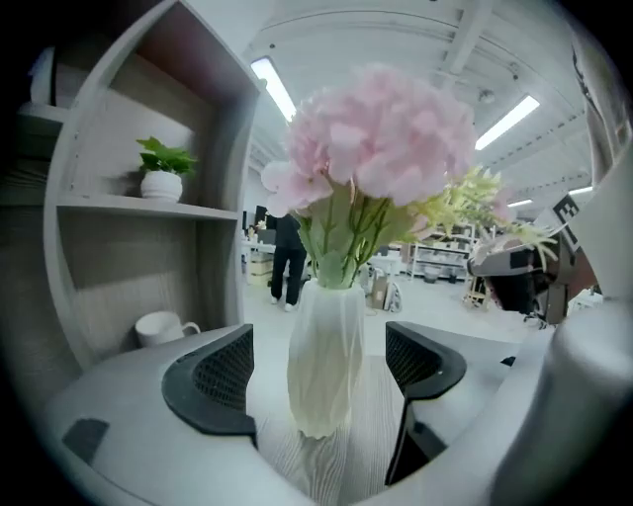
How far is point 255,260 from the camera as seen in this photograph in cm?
256.3

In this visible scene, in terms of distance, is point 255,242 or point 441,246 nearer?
point 255,242

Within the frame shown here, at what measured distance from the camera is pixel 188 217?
0.646 ft

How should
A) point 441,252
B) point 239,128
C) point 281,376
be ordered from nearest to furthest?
point 239,128, point 281,376, point 441,252

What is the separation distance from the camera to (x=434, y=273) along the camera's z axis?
136.37 inches

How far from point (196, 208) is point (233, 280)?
148 millimetres

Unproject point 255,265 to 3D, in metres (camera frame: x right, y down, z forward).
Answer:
(-1.137, 0.211, 2.562)

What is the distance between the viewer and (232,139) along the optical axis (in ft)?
0.756

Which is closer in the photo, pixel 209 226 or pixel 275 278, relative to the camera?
pixel 209 226

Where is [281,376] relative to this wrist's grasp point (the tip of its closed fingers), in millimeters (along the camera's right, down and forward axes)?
(-278, 832, 772)

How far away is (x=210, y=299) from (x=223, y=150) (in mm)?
319

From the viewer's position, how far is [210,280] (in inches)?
10.69

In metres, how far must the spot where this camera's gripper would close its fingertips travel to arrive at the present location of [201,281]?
0.319

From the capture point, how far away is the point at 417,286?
316.5 cm

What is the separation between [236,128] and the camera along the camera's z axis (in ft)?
0.742

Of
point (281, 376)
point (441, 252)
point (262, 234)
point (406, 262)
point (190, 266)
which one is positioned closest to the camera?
point (190, 266)

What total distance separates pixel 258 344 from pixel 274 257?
3.424 feet

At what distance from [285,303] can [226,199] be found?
77.58 inches

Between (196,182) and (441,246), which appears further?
(441,246)

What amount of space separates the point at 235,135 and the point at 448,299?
3627 millimetres

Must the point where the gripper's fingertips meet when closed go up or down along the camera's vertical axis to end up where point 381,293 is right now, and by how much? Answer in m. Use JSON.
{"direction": "down", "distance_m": 0.527}

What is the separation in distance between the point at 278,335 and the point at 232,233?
1.391 metres

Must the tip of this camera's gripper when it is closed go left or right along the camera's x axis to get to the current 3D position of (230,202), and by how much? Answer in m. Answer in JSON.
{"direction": "left", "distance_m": 0.170}

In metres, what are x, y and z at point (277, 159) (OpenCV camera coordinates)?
(-1.023, -2.332, 3.261)

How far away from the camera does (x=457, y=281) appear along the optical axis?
336.0 centimetres

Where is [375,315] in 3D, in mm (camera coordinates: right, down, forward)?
(773, 853, 1886)

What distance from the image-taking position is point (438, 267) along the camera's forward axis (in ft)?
11.838
